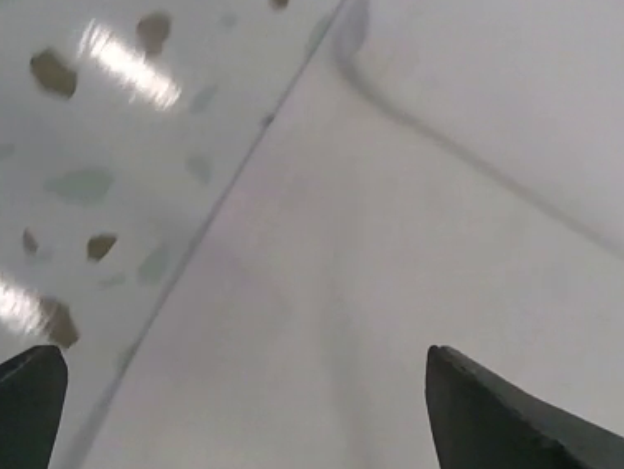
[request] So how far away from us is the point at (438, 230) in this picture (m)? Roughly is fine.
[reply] About 0.27 m from the camera.
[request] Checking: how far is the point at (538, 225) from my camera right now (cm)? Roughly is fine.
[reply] 28 cm or so.
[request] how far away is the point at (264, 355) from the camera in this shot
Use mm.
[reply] Its depth is about 255 mm.
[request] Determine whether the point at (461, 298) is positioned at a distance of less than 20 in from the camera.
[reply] Yes.
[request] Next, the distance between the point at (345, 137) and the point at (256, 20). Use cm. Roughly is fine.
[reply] I'd say 6 cm.
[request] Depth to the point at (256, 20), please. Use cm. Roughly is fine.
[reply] I'd say 24 cm.
